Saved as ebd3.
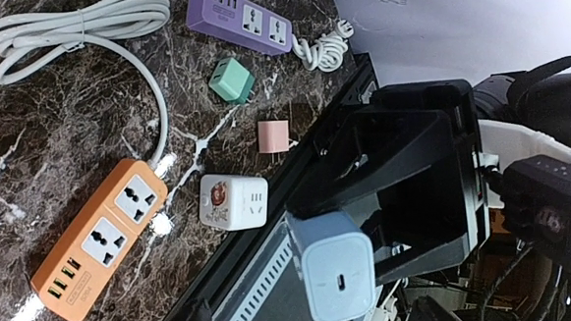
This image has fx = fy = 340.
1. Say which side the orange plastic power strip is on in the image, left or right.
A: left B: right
A
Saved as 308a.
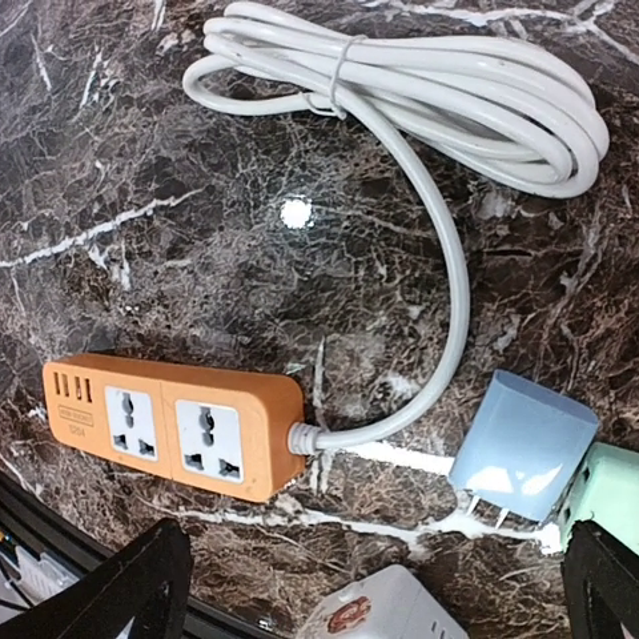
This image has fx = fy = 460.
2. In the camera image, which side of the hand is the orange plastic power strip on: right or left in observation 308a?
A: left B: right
A
